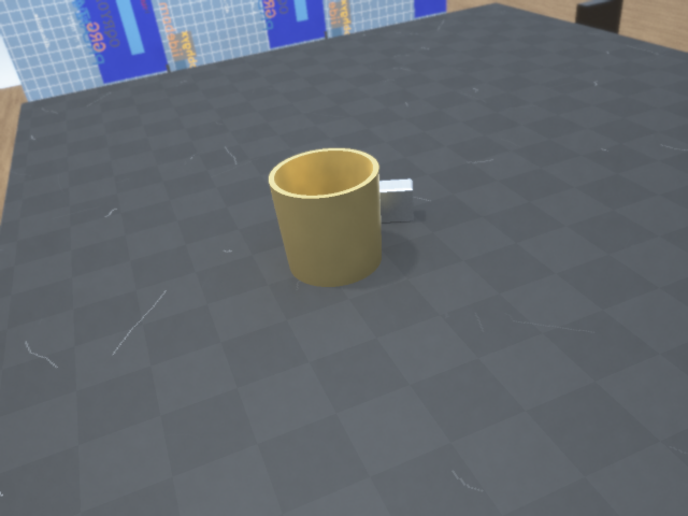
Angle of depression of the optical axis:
34°
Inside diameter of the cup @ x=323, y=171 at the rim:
0.042m
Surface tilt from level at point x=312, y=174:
88°
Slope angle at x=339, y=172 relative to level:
88°
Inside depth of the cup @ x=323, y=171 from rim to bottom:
0.043m
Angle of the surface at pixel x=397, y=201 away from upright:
0°
